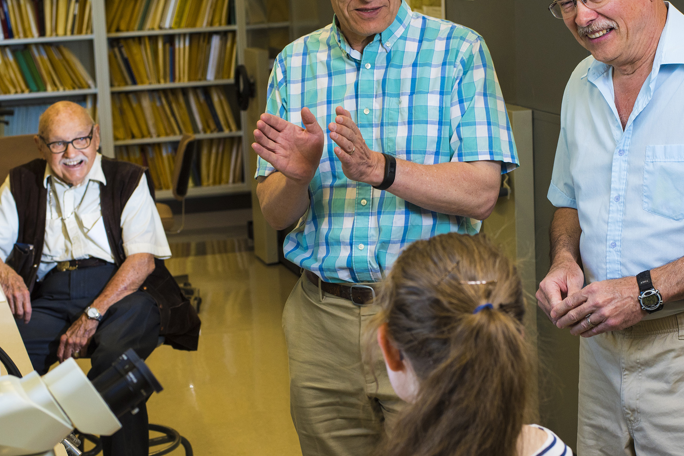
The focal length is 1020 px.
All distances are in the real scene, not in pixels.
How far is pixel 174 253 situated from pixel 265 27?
150cm

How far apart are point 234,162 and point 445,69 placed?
5351 mm

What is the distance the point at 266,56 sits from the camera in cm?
579

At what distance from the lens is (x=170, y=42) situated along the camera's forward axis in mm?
7110

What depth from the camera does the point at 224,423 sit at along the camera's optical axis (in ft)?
12.9

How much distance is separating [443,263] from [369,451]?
1098 millimetres

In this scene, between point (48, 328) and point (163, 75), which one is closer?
point (48, 328)

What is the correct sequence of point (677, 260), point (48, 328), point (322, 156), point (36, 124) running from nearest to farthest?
point (677, 260) < point (322, 156) < point (48, 328) < point (36, 124)

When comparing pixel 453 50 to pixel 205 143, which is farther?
pixel 205 143

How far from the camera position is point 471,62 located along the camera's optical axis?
2130 millimetres

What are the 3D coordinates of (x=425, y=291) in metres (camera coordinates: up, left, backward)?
(-0.07, -0.09, -1.14)

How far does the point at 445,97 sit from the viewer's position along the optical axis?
2120 mm

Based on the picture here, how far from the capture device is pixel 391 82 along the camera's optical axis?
83.8 inches

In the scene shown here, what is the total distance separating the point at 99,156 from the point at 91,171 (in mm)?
77

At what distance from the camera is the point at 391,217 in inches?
81.9

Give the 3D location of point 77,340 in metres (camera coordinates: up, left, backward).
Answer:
(-0.34, 0.79, -3.05)

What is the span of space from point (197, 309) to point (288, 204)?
114 inches

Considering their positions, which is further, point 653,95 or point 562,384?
point 562,384

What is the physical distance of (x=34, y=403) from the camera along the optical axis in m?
0.96

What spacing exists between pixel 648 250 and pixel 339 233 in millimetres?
622

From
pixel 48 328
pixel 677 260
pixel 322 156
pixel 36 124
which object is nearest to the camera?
pixel 677 260

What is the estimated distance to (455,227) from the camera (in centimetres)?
211

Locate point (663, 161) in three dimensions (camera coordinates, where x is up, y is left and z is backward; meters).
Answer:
(0.12, -0.57, -1.80)
